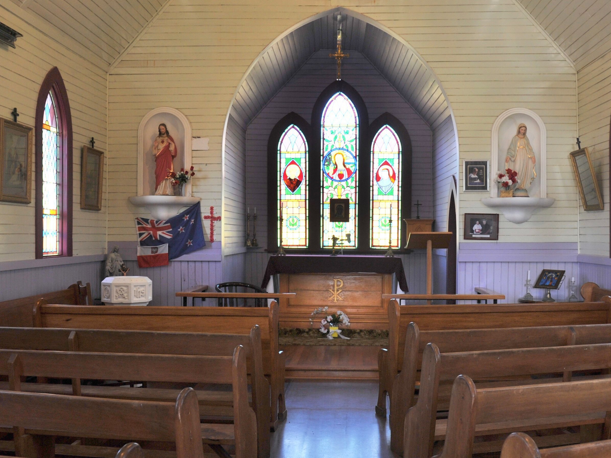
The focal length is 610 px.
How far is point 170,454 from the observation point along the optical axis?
9.92 ft

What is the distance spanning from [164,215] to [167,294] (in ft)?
3.41

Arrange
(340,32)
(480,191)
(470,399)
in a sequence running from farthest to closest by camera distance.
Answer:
1. (340,32)
2. (480,191)
3. (470,399)

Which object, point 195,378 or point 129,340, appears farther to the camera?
point 129,340

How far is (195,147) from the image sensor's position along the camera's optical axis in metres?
8.08

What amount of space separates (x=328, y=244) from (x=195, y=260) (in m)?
3.67

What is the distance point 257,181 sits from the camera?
1133 centimetres

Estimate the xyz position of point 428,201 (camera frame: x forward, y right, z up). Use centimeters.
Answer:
(1130, 229, 52)

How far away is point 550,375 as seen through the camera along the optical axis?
539 centimetres

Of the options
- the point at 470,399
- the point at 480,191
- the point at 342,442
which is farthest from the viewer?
the point at 480,191

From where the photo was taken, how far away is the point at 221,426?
3249 mm

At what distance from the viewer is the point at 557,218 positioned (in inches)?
304

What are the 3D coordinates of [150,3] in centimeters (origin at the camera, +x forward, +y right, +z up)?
(777, -194, 284)

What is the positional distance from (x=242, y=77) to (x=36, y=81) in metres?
2.62

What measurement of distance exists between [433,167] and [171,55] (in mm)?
5273

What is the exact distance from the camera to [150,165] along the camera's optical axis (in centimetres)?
810

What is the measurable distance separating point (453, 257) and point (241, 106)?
3.94 m

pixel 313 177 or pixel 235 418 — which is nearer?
pixel 235 418

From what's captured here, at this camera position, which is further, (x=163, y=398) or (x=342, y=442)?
(x=342, y=442)

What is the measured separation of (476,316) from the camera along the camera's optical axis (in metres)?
4.71

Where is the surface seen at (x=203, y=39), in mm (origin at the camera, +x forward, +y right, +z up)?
(8124, -1341, 2491)

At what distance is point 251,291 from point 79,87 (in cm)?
462

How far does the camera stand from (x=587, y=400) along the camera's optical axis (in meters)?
2.25
